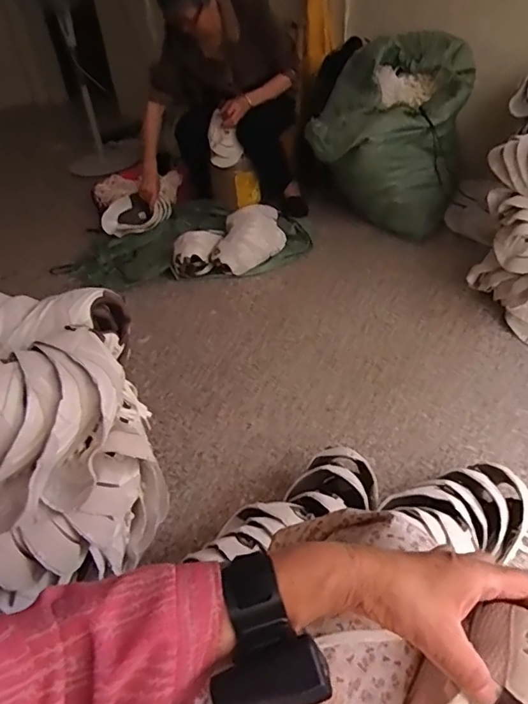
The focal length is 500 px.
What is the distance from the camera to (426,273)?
1.567 metres

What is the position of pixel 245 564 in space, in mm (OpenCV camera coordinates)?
(-12, 142, 336)

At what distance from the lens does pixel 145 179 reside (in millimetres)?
1709

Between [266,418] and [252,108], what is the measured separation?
109.5 centimetres

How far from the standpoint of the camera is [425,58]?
169.8cm

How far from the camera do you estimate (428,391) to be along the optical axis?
1.182m

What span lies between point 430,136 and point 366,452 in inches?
44.40

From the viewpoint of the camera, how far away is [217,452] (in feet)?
3.547

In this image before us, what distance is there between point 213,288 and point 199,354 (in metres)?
0.314

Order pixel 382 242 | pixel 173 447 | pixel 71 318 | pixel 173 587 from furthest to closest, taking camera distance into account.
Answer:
pixel 382 242 → pixel 173 447 → pixel 71 318 → pixel 173 587

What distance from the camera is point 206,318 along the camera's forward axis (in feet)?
4.722

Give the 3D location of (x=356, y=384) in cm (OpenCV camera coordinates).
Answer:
(22.3, 7.8, 121.3)

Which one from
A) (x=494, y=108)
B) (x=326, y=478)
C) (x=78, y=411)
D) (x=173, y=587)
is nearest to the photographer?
(x=173, y=587)

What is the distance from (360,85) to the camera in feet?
5.461

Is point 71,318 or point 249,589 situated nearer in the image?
point 249,589

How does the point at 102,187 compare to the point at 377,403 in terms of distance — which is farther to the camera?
the point at 102,187

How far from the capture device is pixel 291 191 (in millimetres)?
1925

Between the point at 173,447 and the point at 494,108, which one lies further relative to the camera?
the point at 494,108

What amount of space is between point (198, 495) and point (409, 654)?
66.0cm

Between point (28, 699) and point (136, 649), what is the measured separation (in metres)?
0.059

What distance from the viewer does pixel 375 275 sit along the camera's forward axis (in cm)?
157.6

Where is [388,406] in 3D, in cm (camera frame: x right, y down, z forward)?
(28.5, 12.5, 115.4)

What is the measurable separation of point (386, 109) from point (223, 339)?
95.9 cm
